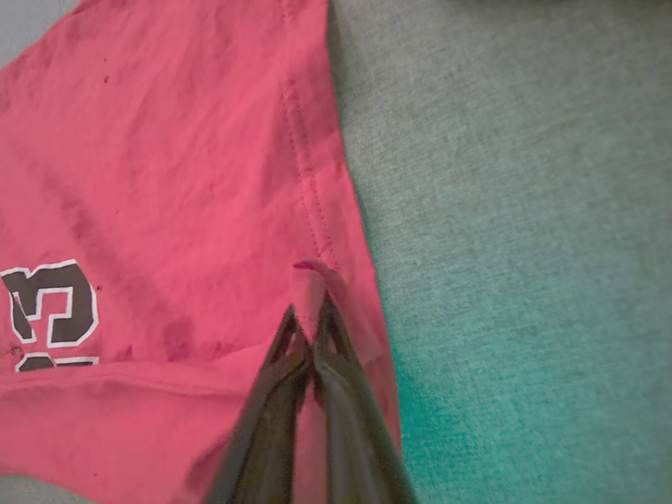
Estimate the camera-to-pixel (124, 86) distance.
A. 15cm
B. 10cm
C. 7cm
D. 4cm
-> A
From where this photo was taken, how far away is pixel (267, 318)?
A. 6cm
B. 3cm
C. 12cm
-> C
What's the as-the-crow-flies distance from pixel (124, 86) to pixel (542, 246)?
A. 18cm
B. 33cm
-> A
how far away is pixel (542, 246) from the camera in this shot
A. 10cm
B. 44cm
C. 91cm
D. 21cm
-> A
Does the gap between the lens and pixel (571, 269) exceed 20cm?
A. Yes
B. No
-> B
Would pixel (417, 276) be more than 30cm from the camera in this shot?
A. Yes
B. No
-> B
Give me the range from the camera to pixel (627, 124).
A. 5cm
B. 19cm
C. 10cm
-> C
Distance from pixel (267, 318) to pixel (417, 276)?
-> 5cm
